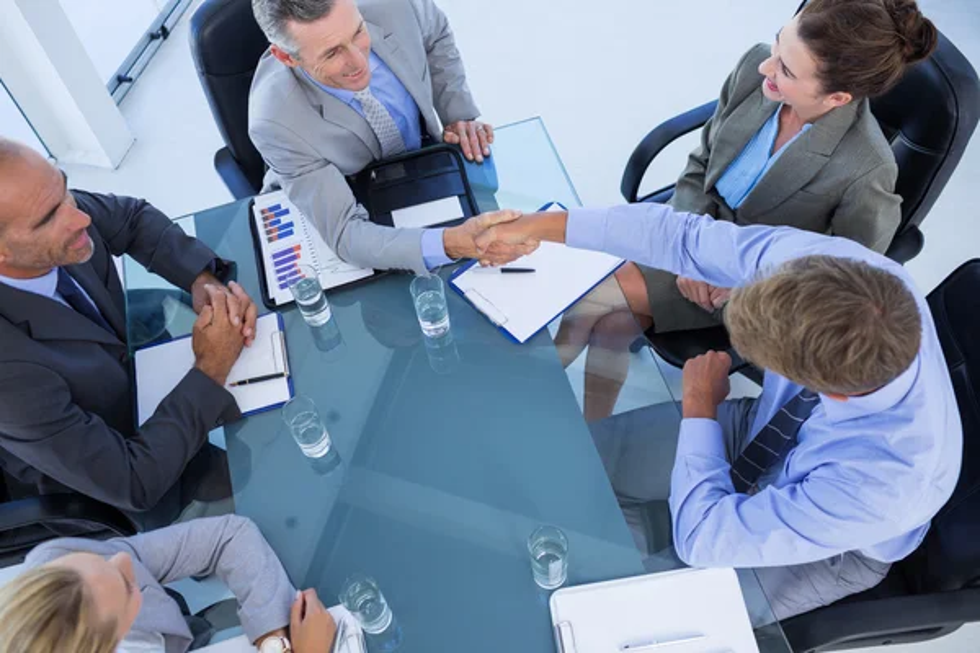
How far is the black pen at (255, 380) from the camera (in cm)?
161.3
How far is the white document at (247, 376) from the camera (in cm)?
164.9
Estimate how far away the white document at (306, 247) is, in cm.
183.7
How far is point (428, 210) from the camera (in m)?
1.840
